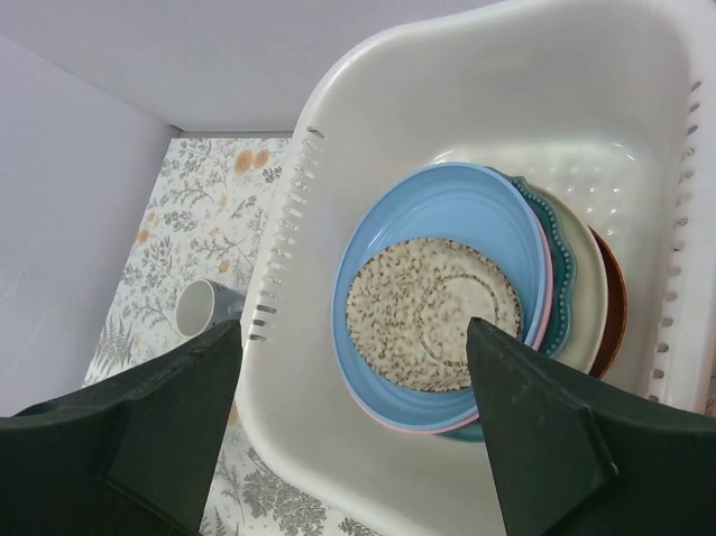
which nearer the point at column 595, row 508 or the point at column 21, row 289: the point at column 595, row 508
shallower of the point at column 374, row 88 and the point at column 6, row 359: the point at column 374, row 88
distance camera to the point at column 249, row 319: 0.345 m
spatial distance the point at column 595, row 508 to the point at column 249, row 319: 0.301 m
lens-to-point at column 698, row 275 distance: 0.188 m
